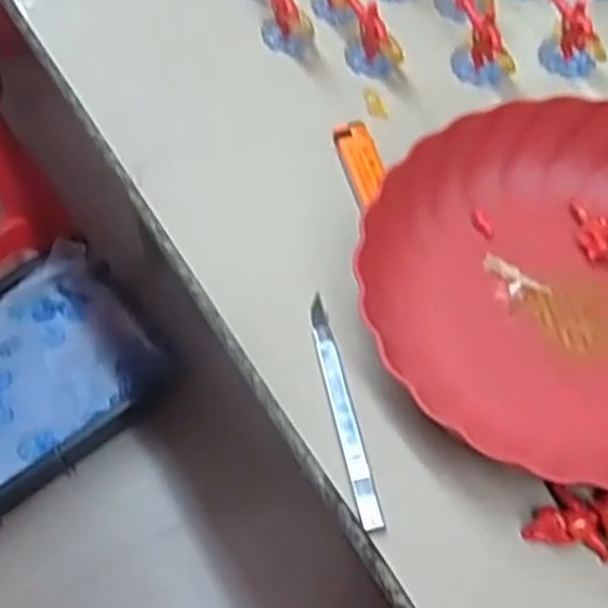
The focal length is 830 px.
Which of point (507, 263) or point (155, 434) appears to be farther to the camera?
point (155, 434)

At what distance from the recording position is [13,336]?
126.9cm

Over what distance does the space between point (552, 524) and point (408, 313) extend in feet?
0.479

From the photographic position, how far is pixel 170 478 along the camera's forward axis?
3.895 ft

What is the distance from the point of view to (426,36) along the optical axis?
0.613 metres

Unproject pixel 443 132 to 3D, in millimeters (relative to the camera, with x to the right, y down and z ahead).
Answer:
(83, -102, 505)

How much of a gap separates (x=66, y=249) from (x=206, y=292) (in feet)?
2.809

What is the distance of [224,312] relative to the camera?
0.497 metres

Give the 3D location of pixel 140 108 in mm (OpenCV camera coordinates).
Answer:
(-129, -153, 657)

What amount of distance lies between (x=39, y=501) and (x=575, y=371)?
93.3 cm

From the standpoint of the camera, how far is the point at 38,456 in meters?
1.172

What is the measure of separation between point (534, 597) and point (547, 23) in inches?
16.05

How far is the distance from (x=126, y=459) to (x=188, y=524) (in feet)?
0.445

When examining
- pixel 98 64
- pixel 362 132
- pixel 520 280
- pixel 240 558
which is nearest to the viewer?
pixel 520 280

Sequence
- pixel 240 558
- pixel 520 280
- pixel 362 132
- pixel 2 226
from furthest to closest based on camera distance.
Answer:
1. pixel 2 226
2. pixel 240 558
3. pixel 362 132
4. pixel 520 280

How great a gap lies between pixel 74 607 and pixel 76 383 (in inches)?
12.80

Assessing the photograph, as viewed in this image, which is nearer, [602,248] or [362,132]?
[602,248]

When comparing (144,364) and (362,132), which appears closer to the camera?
(362,132)

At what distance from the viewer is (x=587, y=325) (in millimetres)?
481

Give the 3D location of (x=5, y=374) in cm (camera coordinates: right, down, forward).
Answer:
(-45.4, 10.8, 123.9)

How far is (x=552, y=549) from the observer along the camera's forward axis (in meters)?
0.416

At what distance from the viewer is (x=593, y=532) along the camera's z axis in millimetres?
410

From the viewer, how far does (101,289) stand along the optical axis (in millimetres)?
1290
